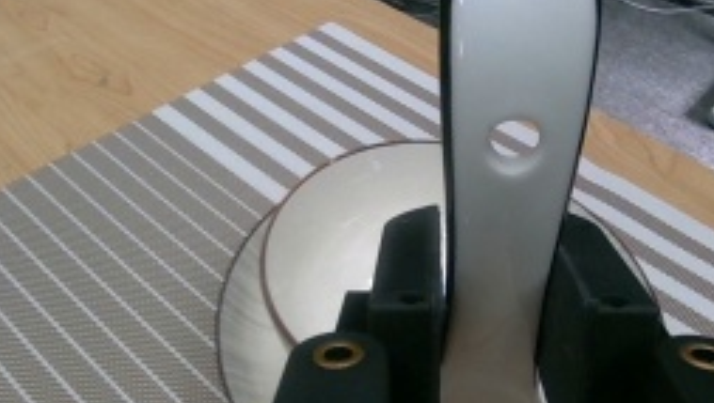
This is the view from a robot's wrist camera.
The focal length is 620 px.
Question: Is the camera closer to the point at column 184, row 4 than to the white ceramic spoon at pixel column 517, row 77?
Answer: no

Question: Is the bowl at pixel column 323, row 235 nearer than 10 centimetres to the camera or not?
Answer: no

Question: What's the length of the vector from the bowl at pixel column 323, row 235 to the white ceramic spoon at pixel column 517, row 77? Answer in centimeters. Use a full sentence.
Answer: The bowl at pixel column 323, row 235 and the white ceramic spoon at pixel column 517, row 77 are 15.4 centimetres apart.

